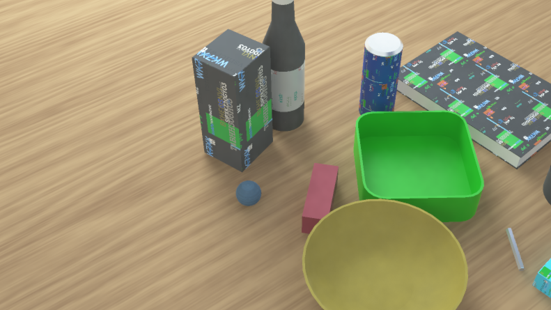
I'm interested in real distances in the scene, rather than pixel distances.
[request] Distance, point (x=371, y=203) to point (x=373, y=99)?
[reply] Approximately 0.195 metres.
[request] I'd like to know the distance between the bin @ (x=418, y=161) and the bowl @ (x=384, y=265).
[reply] Just about 0.188 metres.
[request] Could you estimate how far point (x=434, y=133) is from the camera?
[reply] I'd estimate 1.008 metres.
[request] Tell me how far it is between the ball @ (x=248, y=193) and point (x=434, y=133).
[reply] Approximately 0.300 metres.
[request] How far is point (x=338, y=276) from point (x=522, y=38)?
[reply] About 0.592 metres apart.
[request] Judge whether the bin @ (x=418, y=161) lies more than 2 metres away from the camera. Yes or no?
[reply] no
